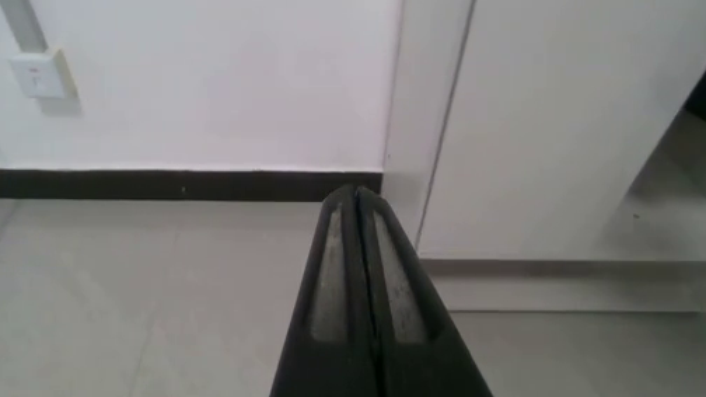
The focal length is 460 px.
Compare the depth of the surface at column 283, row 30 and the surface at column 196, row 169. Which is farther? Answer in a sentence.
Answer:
When the surface at column 283, row 30 and the surface at column 196, row 169 are compared by camera distance, the farther is the surface at column 196, row 169.
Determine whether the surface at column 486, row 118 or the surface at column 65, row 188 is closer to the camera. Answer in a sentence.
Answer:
For the surface at column 486, row 118 versus the surface at column 65, row 188, closer to the camera is the surface at column 486, row 118.
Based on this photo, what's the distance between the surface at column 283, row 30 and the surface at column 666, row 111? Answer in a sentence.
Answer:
Measured point to point, the surface at column 283, row 30 and the surface at column 666, row 111 are 43.2 cm apart.
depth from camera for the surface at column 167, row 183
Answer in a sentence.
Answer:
The range from the camera to the surface at column 167, row 183 is 72.2 cm.
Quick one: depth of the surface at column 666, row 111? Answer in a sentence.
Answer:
The surface at column 666, row 111 is at a depth of 44.2 cm.
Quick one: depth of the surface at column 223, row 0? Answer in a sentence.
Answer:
The range from the camera to the surface at column 223, row 0 is 57.1 cm.
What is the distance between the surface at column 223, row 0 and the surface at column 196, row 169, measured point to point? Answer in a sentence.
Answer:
The Euclidean distance from the surface at column 223, row 0 to the surface at column 196, row 169 measures 26.5 cm.
